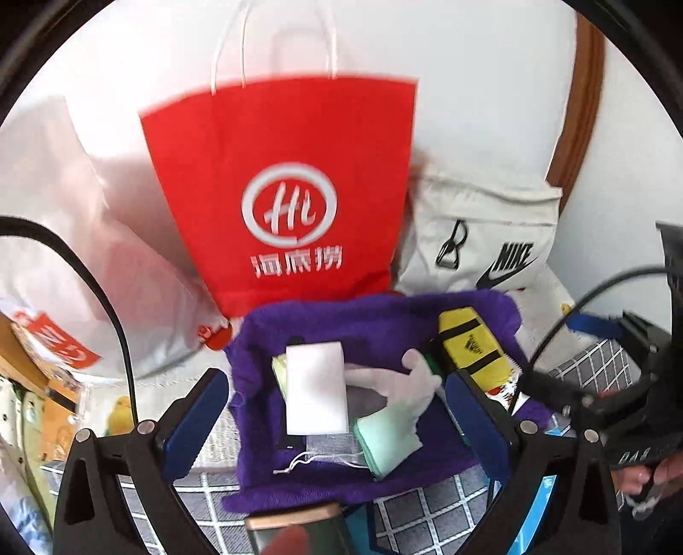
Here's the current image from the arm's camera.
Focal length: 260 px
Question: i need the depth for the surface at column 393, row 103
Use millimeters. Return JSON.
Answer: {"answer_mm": 165}

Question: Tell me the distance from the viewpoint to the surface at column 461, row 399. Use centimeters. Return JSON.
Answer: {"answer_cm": 9.2}

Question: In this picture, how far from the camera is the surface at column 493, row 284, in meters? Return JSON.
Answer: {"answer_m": 0.332}

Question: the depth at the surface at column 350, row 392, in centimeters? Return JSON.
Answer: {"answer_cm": 25.1}

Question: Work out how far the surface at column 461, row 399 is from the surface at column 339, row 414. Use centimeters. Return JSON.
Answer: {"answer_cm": 13.2}

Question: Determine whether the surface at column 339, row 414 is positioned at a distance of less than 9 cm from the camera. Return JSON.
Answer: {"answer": false}

